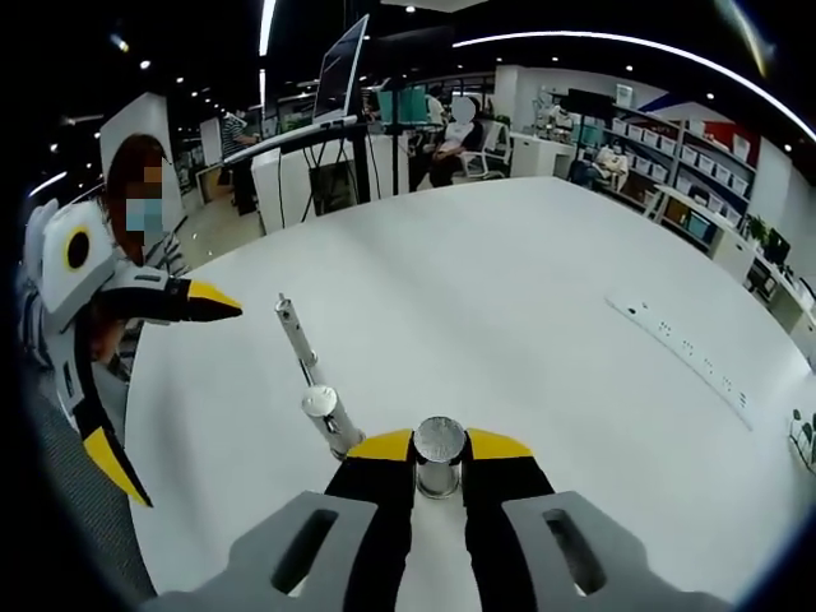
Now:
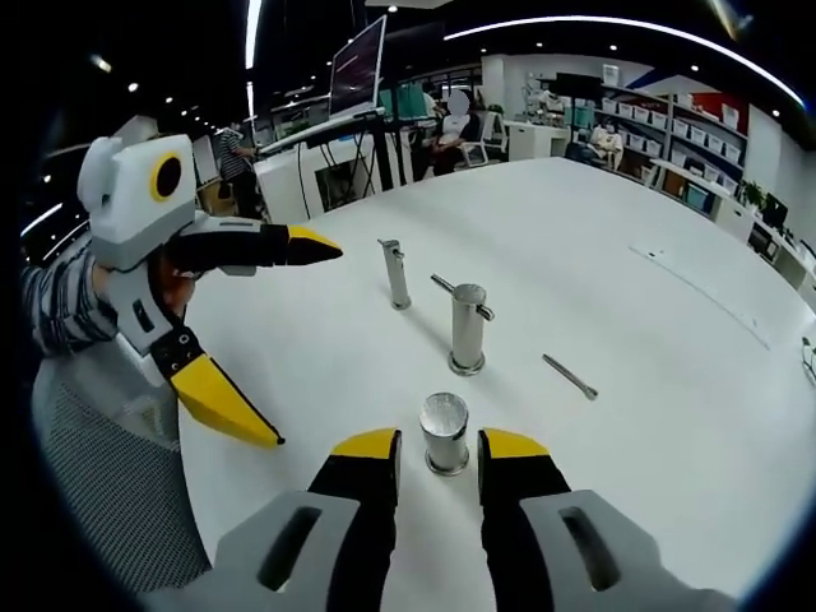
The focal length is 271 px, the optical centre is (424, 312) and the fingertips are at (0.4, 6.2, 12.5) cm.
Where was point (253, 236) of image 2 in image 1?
[158, 293]
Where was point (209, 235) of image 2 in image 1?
[124, 290]
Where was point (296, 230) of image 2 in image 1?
[199, 285]
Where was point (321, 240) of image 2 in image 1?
[218, 298]
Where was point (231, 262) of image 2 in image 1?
[144, 315]
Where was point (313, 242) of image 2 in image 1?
[210, 302]
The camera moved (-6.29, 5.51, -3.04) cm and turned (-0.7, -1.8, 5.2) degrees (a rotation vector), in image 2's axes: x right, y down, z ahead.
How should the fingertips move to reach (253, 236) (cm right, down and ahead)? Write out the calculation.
Same point in image 1: (158, 293)
Lens distortion: too large to triangulate
Depth ~ 16.1 cm
Right of the camera ~ -12.3 cm
Down from the camera ~ -5.4 cm
Offset = (right, down, depth) - fingertips = (-12.3, -5.4, 16.1) - (0.4, 6.2, 12.5) = (-12.7, -11.6, 3.6) cm
Between the fingers? no
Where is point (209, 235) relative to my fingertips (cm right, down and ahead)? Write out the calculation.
Same point in image 1: (124, 290)
Lens distortion: too large to triangulate
Depth ~ 13.9 cm
Right of the camera ~ -15.0 cm
Down from the camera ~ -5.4 cm
Offset = (right, down, depth) - fingertips = (-15.0, -5.4, 13.9) - (0.4, 6.2, 12.5) = (-15.4, -11.6, 1.4) cm
Between the fingers? no
